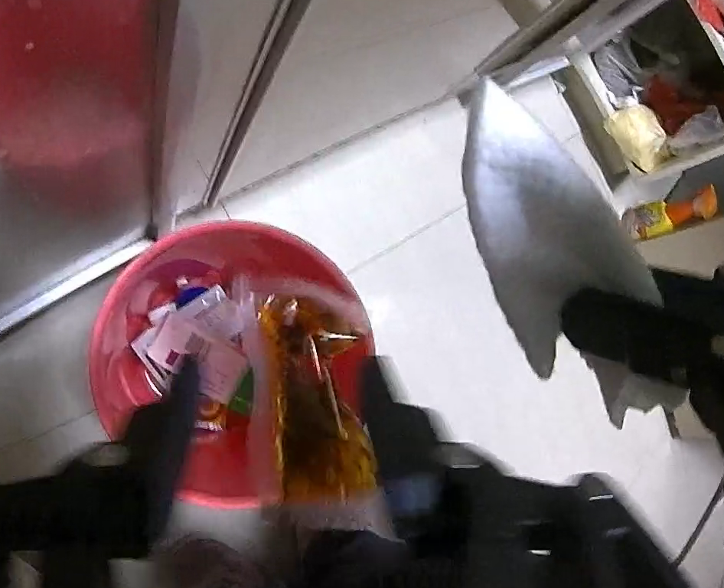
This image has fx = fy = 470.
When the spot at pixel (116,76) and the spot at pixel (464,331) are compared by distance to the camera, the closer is the spot at pixel (116,76).
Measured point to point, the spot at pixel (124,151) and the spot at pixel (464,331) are 53.3 centimetres apart.
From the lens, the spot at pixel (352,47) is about 25.9 centimetres away.
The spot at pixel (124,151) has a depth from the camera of 22.0 centimetres.
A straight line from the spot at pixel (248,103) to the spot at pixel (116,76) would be 12.6 centimetres long.
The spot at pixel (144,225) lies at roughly 39.3 centimetres from the camera.
